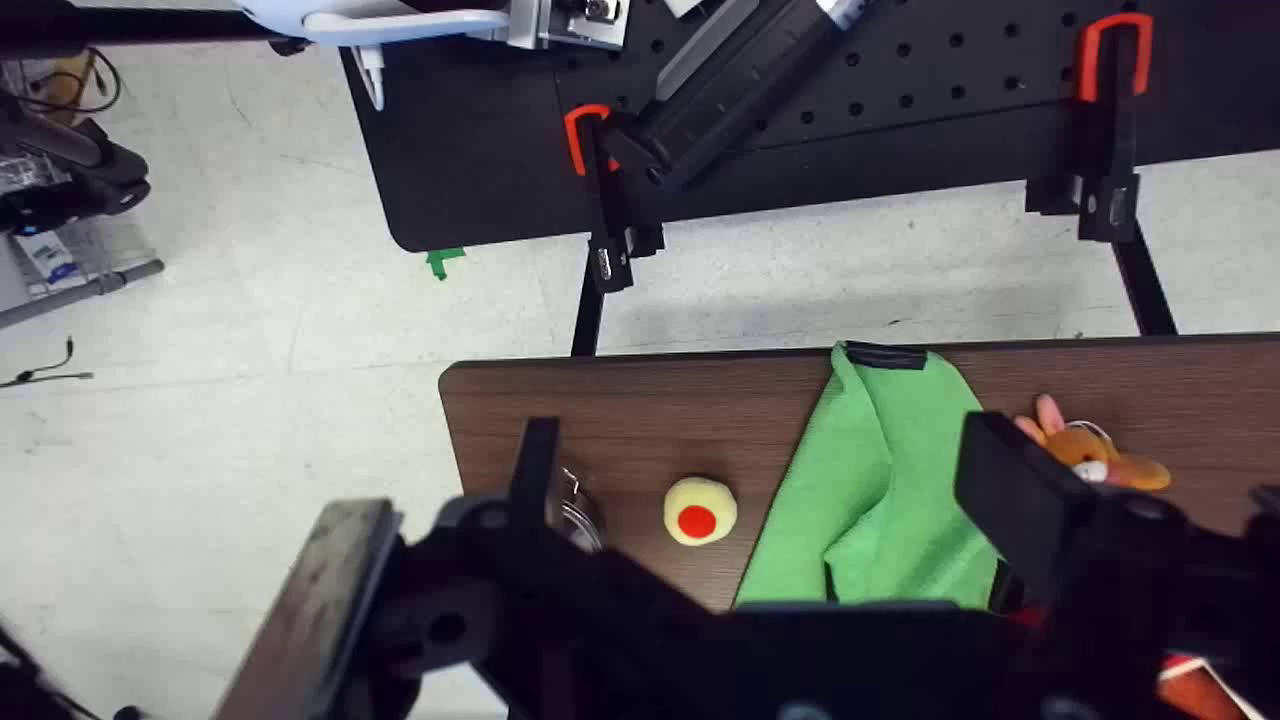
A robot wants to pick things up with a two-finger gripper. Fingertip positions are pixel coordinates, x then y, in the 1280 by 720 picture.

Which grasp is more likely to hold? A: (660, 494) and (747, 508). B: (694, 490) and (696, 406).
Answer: A

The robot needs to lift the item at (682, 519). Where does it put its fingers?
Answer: [[656, 483], [752, 506]]

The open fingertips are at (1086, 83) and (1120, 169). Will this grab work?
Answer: No

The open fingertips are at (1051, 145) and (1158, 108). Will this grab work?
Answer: Yes

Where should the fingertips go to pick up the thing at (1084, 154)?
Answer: [[1062, 137], [1144, 138]]

